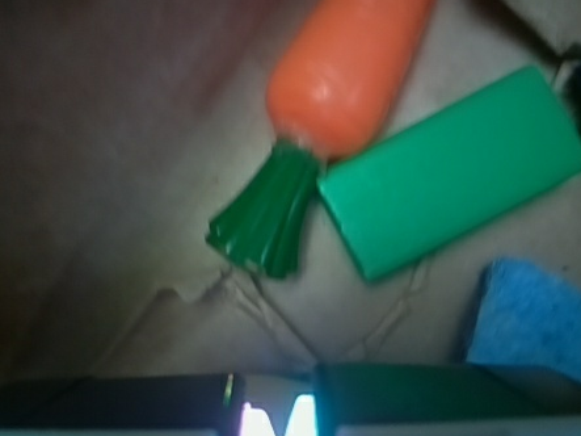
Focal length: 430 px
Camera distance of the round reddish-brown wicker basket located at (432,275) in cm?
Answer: I can't spot any round reddish-brown wicker basket.
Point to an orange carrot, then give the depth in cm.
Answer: (362,34), 9.9cm
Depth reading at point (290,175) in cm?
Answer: 10.0cm.
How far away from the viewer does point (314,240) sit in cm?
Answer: 11.9cm.
